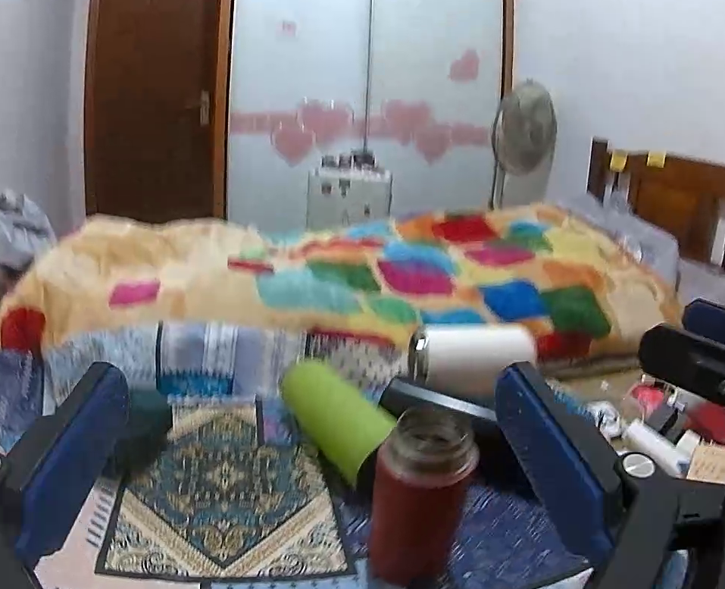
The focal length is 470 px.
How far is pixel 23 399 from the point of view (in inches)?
23.72

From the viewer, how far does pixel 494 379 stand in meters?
0.49

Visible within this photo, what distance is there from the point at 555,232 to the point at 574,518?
4.275ft

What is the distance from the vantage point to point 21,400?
599mm

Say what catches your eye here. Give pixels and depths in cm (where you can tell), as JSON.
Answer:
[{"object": "green flask", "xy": [332, 419], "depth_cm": 39.8}, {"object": "black flask", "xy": [434, 404]}, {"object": "dark green cup", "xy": [142, 423], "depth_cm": 36.9}, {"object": "colourful quilt", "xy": [335, 279], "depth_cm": 89.4}, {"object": "white flask", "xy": [472, 358], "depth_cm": 49.2}]

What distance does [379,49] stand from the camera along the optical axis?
2.10 m

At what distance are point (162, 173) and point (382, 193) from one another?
1.49 meters

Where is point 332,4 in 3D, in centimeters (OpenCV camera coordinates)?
(-12.3, -141.7, 196.9)

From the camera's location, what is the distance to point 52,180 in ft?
7.06

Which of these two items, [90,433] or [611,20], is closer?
[90,433]

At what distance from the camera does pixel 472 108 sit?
7.576ft

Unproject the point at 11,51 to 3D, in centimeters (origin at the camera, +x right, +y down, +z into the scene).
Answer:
(-157.8, -106.0, 144.2)

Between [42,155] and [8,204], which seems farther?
[42,155]

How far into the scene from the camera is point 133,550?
279 mm

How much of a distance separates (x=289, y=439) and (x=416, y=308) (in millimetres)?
486

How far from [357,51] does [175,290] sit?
1830 mm

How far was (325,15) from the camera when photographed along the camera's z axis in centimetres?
198.4

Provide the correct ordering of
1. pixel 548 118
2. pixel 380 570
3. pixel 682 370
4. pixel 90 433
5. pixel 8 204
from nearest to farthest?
pixel 90 433, pixel 682 370, pixel 380 570, pixel 8 204, pixel 548 118
